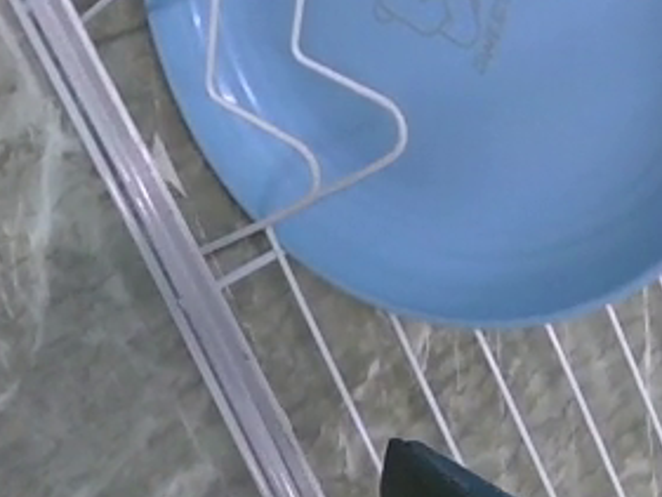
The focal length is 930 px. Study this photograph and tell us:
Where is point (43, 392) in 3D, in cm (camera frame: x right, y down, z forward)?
(-9.9, 5.0, 30.8)

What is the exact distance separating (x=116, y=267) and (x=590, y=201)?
0.156m

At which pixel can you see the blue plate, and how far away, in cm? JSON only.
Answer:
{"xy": [493, 12], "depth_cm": 26.8}

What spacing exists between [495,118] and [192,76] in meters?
0.105

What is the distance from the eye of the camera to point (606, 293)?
0.833ft

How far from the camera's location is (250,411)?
13.23 inches

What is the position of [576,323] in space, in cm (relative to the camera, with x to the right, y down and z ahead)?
(10.0, 3.3, 40.8)

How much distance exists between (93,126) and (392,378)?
0.493 ft

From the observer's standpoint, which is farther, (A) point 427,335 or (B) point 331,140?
(A) point 427,335

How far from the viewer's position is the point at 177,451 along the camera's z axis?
327mm

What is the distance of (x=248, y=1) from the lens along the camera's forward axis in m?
0.303

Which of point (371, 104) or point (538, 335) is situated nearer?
point (371, 104)

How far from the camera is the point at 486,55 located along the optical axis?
10.78 inches

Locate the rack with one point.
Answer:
[187, 272]

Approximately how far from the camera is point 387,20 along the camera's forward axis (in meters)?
0.287

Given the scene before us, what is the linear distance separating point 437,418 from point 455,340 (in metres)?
0.032

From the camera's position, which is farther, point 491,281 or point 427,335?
point 427,335

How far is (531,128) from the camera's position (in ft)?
0.901

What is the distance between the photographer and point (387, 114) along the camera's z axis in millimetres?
289
